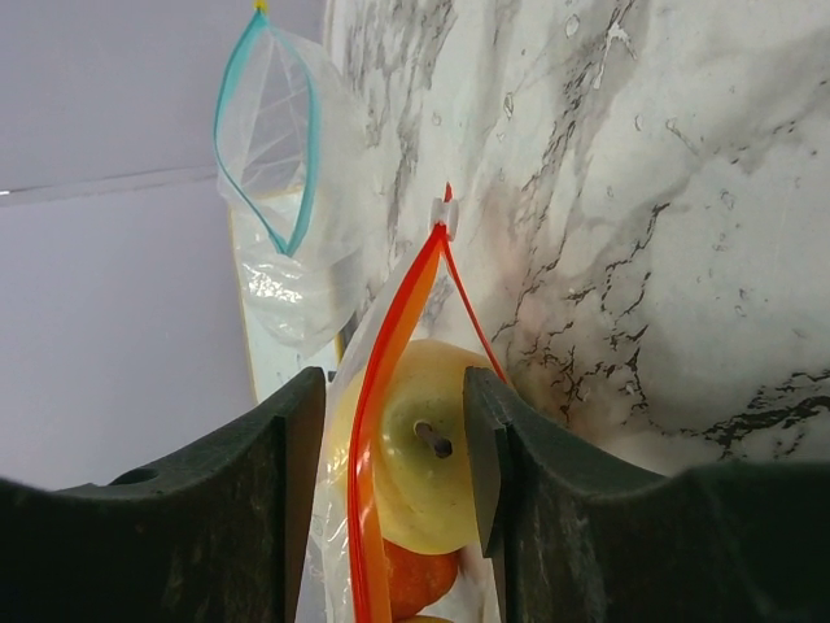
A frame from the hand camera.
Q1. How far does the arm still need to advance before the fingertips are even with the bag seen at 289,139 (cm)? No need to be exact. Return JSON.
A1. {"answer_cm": 36}

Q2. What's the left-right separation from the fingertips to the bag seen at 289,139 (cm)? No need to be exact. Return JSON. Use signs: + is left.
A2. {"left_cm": 11}

